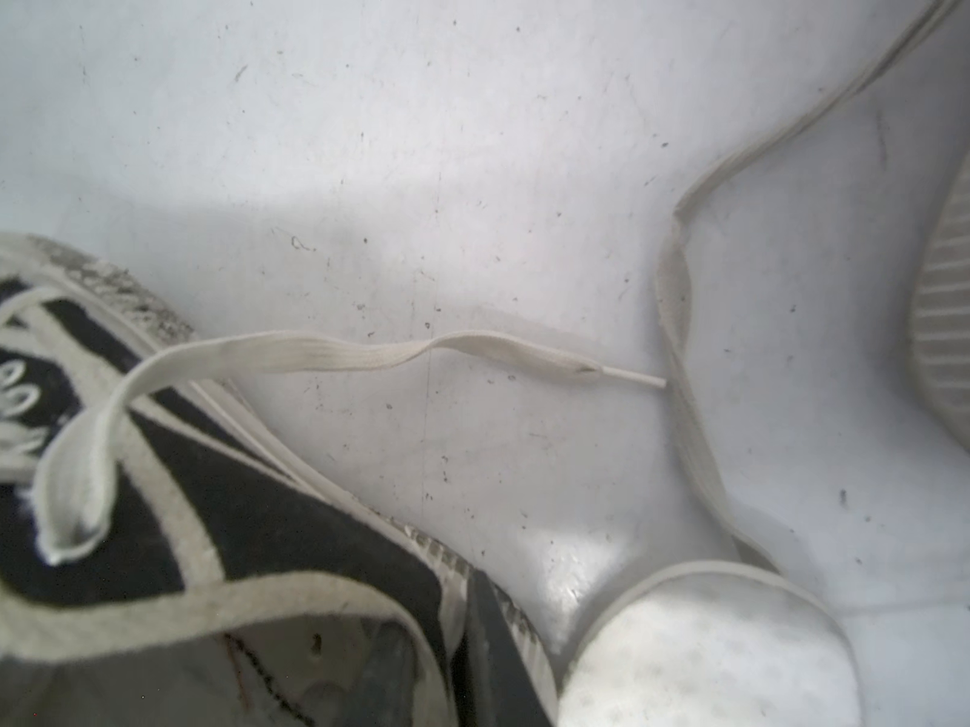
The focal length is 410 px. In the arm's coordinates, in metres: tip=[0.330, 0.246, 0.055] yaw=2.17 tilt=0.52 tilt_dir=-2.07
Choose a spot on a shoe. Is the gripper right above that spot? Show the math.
Shoe: at (268, 516)
Where the gripper would land: (444, 595)
Error right in the picture ~ -0.030 m
Error up in the picture ~ 0.022 m
Picture right, in the arm's axes = (cos(yaw), sin(yaw)) = (cos(2.17), sin(2.17)) = (-0.564, 0.826)
Picture up, in the arm's axes = (-sin(yaw), cos(yaw)) = (-0.826, -0.564)
Move = error right * picture right + error up * picture up = -0.030 * (-0.564, 0.826) + 0.022 * (-0.826, -0.564) = (-0.001, -0.037) m
Target = tip + move = (0.330, 0.246) + (-0.001, -0.037) = (0.329, 0.209) m
Length of the move = sqrt((-0.001)**2 + (-0.037)**2) = 0.037 m
Lined up (within 0.02 m)? 0.037 >= 0.02, so no
